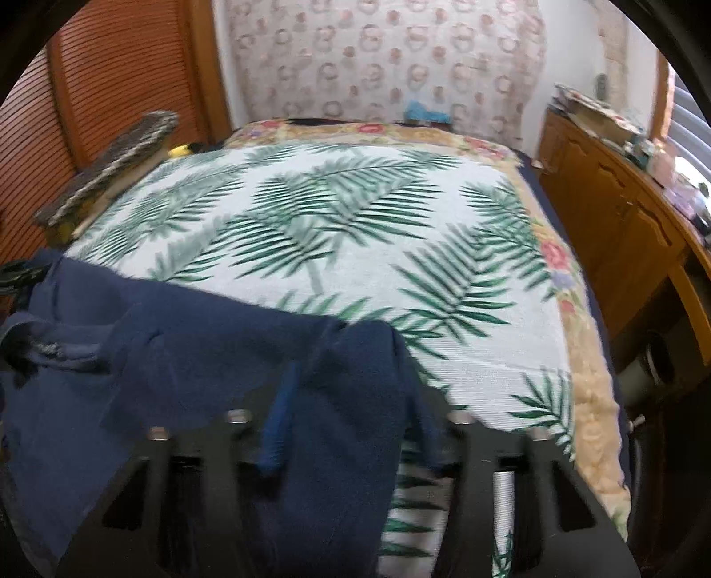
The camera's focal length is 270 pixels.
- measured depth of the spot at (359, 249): 0.179 metres.
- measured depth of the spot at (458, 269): 0.163 metres.
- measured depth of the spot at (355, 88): 1.517 metres.
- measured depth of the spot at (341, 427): 0.094 metres.
